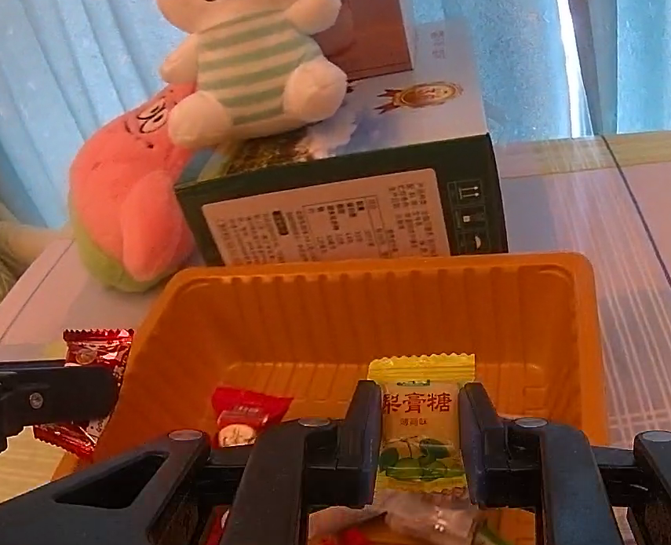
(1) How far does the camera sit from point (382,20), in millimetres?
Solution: Maybe 398 mm.
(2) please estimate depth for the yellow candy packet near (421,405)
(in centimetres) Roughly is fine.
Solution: Looks like 13 cm.
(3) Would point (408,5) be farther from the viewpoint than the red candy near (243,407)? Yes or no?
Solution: yes
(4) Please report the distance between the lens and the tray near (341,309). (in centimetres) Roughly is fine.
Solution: Somewhere near 36 cm.
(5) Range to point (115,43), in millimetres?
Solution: Maybe 787 mm.
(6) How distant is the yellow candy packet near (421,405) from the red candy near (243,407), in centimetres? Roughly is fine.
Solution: ~20 cm
